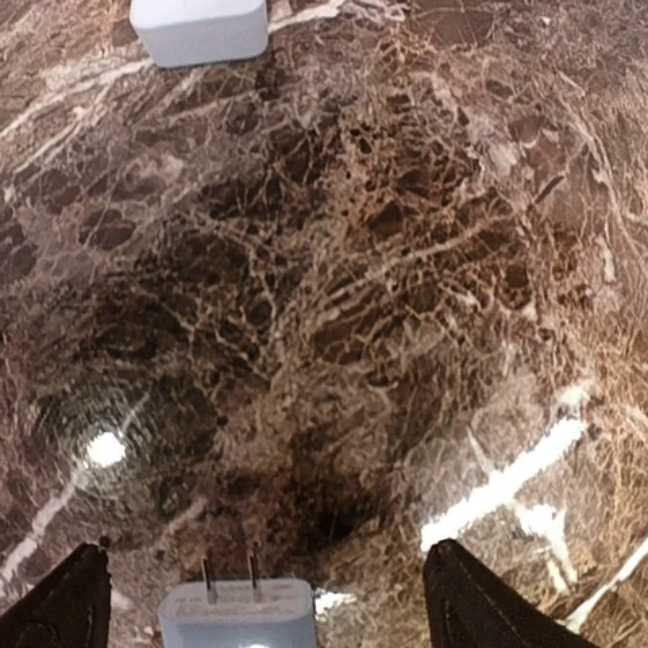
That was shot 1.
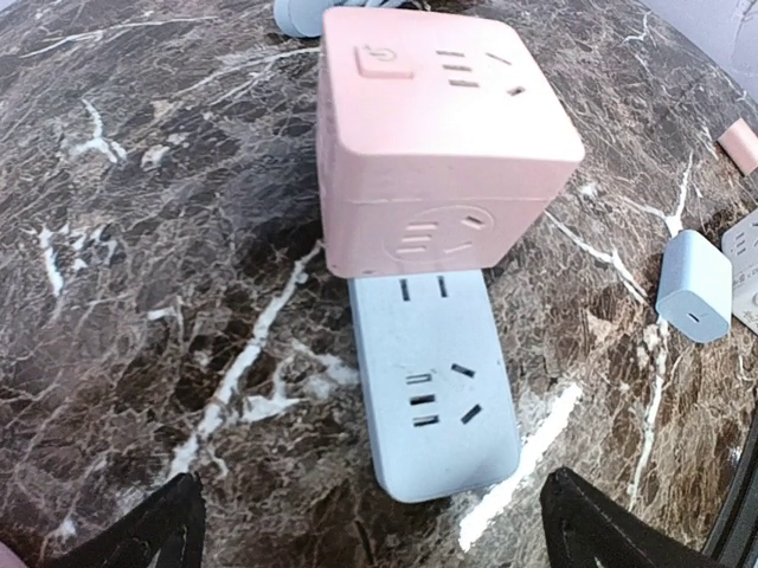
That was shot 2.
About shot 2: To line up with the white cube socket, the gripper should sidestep right.
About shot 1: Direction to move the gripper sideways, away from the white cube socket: right.
